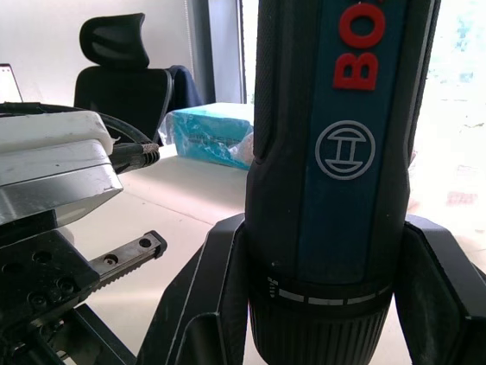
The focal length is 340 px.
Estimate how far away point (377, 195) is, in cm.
6.9
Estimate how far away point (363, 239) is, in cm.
7.1
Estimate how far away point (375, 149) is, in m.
0.07
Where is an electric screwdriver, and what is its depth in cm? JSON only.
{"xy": [341, 65], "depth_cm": 6.1}
